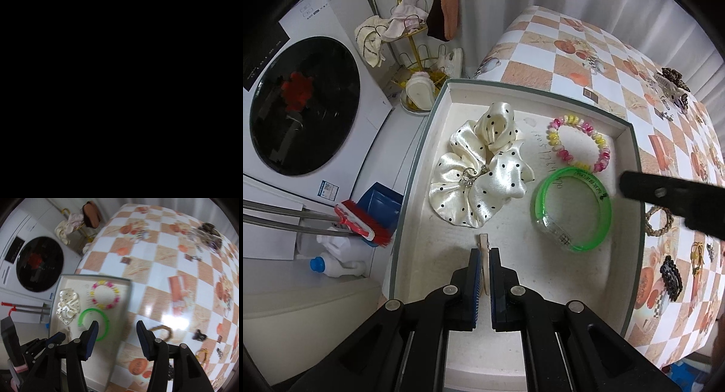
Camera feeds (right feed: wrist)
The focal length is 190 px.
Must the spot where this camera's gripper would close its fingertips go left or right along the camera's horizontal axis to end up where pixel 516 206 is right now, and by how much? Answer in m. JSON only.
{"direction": "right", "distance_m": 0.027}

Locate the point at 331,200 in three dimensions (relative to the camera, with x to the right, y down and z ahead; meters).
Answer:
(-0.666, -0.023, 0.592)

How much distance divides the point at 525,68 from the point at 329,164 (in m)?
0.754

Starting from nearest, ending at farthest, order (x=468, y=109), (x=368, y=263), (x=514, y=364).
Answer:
(x=514, y=364)
(x=468, y=109)
(x=368, y=263)

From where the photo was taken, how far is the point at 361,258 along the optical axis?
0.647 m

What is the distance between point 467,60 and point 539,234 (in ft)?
3.146

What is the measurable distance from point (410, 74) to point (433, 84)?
458 mm

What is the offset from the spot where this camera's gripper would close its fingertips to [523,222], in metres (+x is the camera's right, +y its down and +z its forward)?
(0.033, -0.021, 0.028)

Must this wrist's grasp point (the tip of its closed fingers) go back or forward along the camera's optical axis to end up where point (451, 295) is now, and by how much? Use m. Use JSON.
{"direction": "back", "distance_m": 0.060}

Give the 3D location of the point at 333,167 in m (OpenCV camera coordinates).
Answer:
(-0.624, -0.158, 0.557)

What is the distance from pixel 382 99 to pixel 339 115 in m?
0.289

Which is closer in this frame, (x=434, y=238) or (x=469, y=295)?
(x=469, y=295)

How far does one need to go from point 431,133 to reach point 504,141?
0.067 meters

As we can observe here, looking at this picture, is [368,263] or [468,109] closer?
[468,109]

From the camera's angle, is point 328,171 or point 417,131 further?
point 417,131

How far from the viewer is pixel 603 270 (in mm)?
151

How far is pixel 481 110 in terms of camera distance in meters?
0.181

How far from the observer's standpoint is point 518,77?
0.647 ft

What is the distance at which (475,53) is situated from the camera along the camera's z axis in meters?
0.662

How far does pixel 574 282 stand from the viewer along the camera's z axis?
14.9cm

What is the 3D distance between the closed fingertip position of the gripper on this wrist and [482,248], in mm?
21

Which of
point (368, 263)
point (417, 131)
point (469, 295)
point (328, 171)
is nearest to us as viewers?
point (469, 295)

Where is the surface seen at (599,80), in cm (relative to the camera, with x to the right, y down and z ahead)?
(18.2, -20.1, 20.5)

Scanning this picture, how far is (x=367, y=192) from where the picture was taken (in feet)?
2.423

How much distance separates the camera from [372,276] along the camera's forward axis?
69.2 cm

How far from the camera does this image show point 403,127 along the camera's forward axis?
82.7 cm

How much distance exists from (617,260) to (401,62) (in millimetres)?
1437
